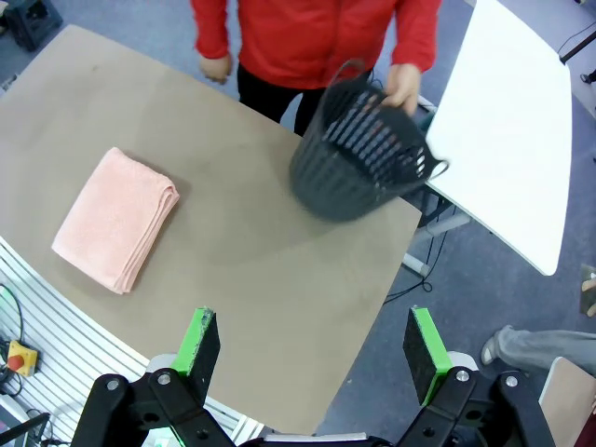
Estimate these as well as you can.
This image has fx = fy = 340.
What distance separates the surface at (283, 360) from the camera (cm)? It's roughly 66.3 centimeters from the lens.
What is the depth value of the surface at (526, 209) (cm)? Around 88.5 centimeters.
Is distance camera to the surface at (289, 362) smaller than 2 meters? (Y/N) Y
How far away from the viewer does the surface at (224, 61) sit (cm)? Its depth is about 69.5 centimeters.
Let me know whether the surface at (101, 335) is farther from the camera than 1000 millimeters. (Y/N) N
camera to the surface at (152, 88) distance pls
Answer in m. The depth is 0.740 meters.
